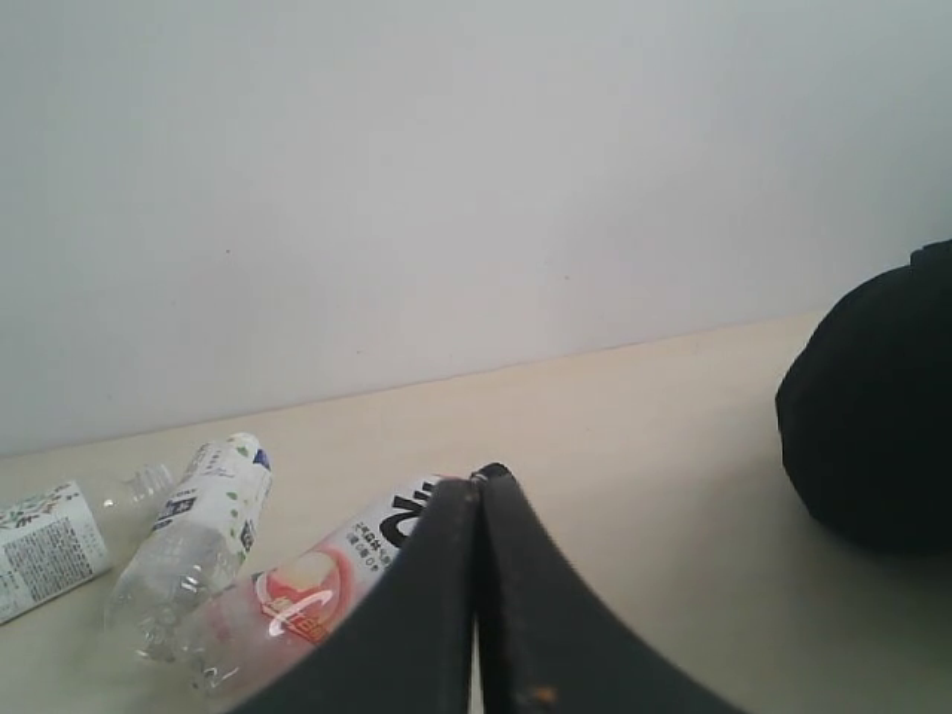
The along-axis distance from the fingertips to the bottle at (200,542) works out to 25.1 cm.
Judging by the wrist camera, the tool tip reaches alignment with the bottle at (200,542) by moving down.
